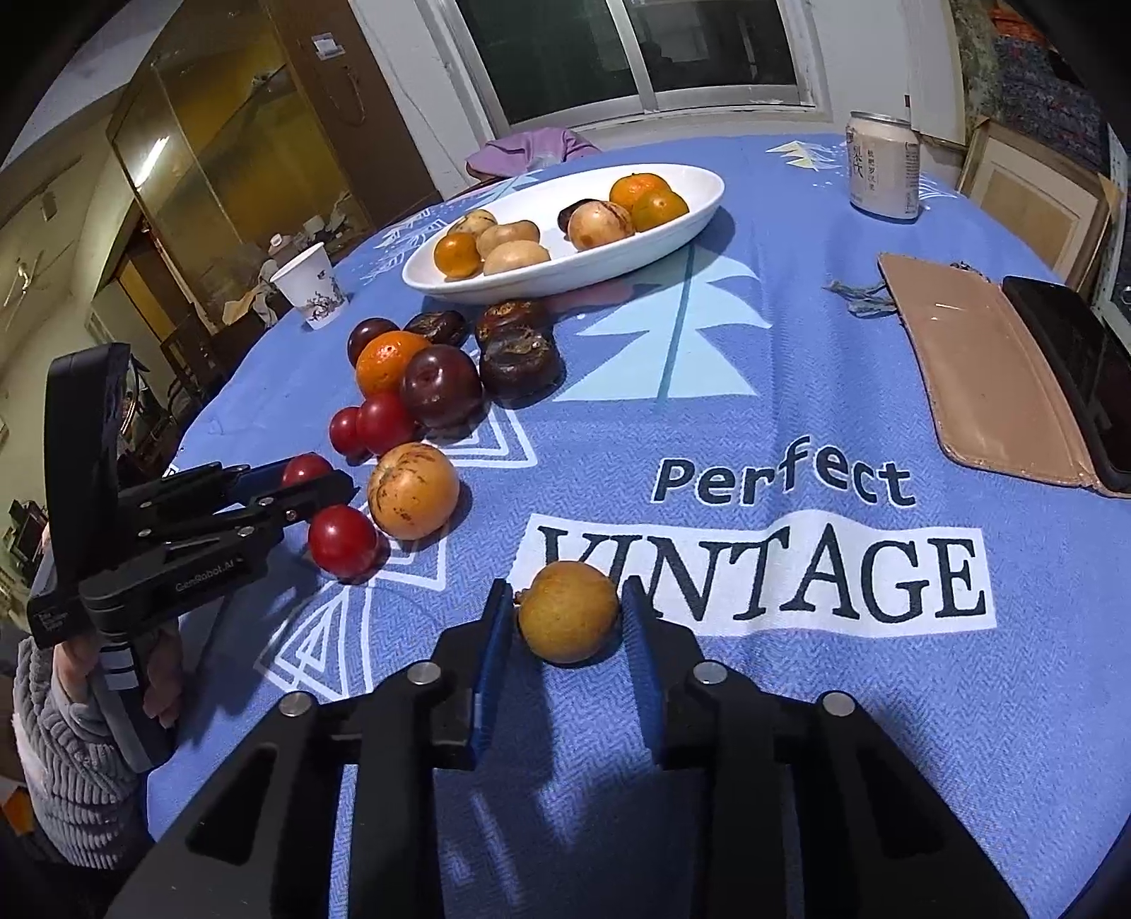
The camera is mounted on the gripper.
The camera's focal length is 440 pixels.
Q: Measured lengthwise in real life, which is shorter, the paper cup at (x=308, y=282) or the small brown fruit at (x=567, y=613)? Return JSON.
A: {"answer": "small brown fruit"}
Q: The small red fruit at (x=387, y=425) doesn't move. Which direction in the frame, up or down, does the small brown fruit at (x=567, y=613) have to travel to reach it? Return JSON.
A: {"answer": "up"}
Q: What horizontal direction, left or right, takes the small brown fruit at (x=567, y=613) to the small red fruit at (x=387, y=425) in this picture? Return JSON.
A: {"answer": "left"}
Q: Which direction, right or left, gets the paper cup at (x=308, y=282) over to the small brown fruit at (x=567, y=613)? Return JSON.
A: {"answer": "right"}
